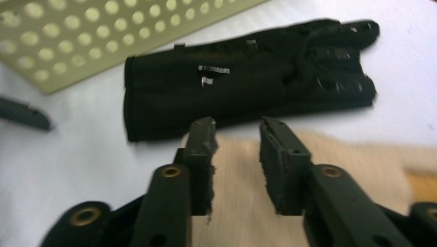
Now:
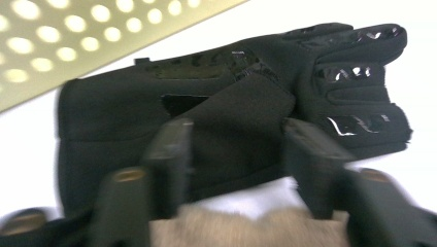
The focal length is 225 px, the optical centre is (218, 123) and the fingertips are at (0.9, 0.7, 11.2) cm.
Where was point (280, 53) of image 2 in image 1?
[283, 40]
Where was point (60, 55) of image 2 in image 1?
[123, 40]
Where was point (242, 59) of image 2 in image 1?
[253, 45]
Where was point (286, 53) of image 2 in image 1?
[287, 40]
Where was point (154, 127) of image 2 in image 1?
[189, 87]
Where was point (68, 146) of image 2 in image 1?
[132, 93]
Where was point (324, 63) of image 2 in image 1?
[315, 45]
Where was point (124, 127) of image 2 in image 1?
[168, 87]
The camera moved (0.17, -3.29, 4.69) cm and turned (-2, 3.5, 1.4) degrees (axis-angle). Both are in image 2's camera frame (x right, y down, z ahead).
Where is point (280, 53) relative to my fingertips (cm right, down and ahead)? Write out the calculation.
Same point in image 1: (283, 40)
Lens distortion: small
Without the rotation = (283, 40) rotated by (2, -3.5, -1.4) degrees = (267, 31)
Shift in y = 31 − 53 = -22 px
Pixels from centre = 31 − 123 = -92 px
Depth = (focal length × move down − pixels from centre × move ahead) / shift = (225 × (-3.29) − (-92) × 4.69) / (-22) = (-740.25 − (-431.48)) / (-22) = -308.77 / (-22) = 14.0 cm
Right of the camera = (x − centre x) × depth / focal length = (280 − 218) × 14.0 / 225 = 3.9 cm
Down from the camera = (y − centre y) × depth / focal length = (53 − 123) × 14.0 / 225 = -4.4 cm
From the fingertips = (right, down, depth) − fingertips = (3.9, -4.4, 14.0) − (0.9, 0.7, 11.2) = (3.0, -5.1, 2.8) cm
Between the fingers? no
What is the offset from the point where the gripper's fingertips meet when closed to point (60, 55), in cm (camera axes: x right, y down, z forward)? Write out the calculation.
Same point in image 1: (123, 40)
Lens distortion: small
Without the rotation = (123, 40) rotated by (2, -3.5, -1.4) degrees = (103, 31)
Shift in x = 103 − 60 = 43 px
Pixels from centre = 103 − 218 = -115 px
Depth = (focal length × move right − pixels from centre × move ahead) / shift = (225 × 0.17 − (-115) × 4.69) / 43 = (38.25 − (-539.35)) / 43 = 577.6 / 43 = 13.4 cm
Right of the camera = (x − centre x) × depth / focal length = (60 − 218) × 13.4 / 225 = -9.4 cm
Down from the camera = (y − centre y) × depth / focal length = (55 − 123) × 13.4 / 225 = -4.0 cm
From the fingertips = (right, down, depth) − fingertips = (-9.4, -4.0, 13.4) − (0.9, 0.7, 11.2) = (-10.3, -4.7, 2.2) cm
Between the fingers? no
